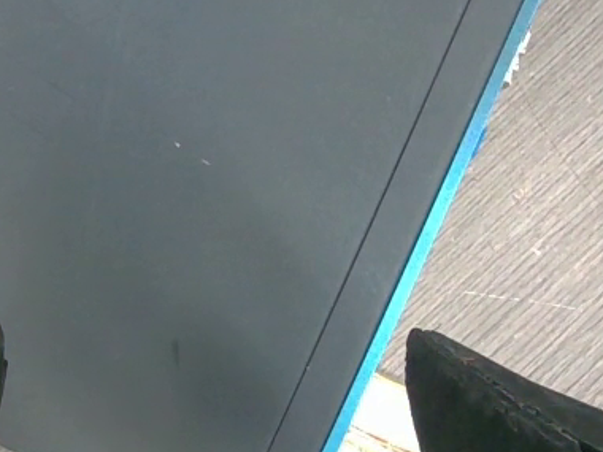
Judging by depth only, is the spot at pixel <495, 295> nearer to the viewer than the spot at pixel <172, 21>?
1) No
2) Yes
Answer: 1
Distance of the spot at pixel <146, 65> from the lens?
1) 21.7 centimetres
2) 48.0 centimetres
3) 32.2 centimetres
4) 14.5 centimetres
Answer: 1
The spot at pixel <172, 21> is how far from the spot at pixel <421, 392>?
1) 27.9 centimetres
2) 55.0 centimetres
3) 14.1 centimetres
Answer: 3
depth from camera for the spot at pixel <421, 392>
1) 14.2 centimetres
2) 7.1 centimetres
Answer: 1
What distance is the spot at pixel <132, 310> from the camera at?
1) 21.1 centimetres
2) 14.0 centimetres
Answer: 1
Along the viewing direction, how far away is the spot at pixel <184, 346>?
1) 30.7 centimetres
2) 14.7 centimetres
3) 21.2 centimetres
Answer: 3
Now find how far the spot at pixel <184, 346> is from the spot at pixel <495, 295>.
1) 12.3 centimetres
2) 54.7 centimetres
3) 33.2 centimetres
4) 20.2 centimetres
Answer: 1
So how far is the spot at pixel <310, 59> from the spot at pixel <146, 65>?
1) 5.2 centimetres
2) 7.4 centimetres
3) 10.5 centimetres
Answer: 1
